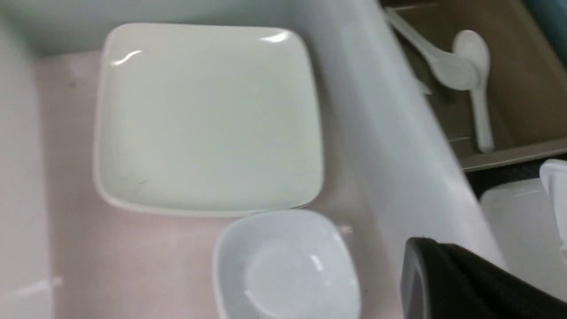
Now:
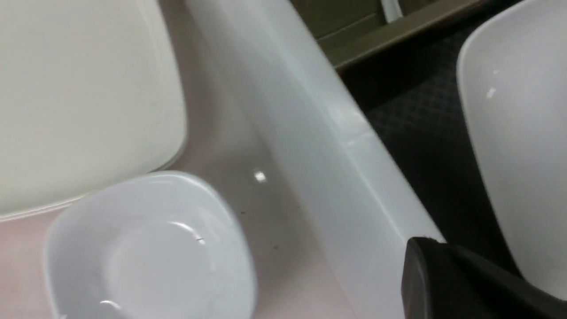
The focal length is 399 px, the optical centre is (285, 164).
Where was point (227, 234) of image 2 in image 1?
[342, 268]
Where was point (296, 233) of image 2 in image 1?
[382, 284]
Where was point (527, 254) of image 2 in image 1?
out of view
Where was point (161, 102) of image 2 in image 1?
[305, 160]
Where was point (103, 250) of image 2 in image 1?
[250, 256]
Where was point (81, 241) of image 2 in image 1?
[240, 245]
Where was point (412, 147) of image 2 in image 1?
hidden
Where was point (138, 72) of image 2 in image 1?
[292, 135]
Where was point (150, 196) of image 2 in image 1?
[293, 225]
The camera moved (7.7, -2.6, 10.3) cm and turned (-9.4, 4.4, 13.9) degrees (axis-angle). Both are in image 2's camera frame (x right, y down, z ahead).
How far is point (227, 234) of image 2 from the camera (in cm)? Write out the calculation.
Match in image 1: (342, 268)
Lens distortion: small
Corrected for the turn = (342, 268) rotated by (9.4, -4.4, -13.9) degrees = (325, 188)
Shift in x = 325 − 227 = 98 px
Pixels from centre = 325 − 285 = 40 px
Depth = (focal length × move right − pixels from centre × move ahead) ÷ shift = (399 × 7.7 − 40 × 10.3) ÷ 98 = (3072.3 − 412) ÷ 98 = 2660.3 ÷ 98 = 27.1 cm
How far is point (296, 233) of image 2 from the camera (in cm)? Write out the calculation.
Match in image 1: (382, 284)
Lens distortion: small
Corrected for the turn = (382, 284) rotated by (9.4, -4.4, -13.9) degrees = (365, 193)
Shift in x = 365 − 296 = 69 px
Pixels from centre = 365 − 285 = 80 px
Depth = (focal length × move right − pixels from centre × move ahead) ÷ shift = (399 × 7.7 − 80 × 10.3) ÷ 69 = (3072.3 − 824) ÷ 69 = 2248.3 ÷ 69 = 32.6 cm
